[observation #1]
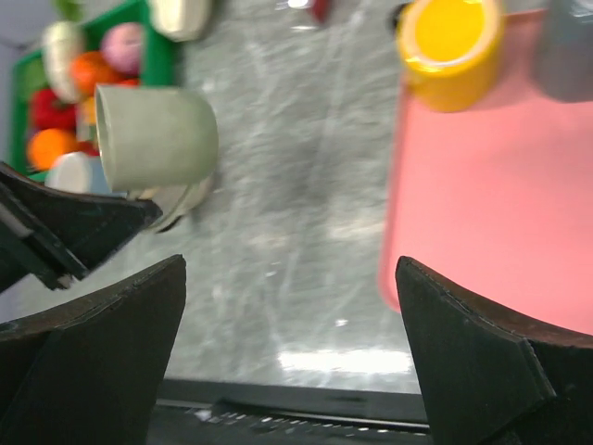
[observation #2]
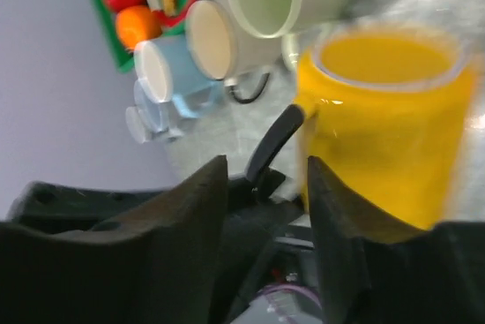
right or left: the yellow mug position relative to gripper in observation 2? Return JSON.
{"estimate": "right"}
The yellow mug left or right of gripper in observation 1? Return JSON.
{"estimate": "right"}
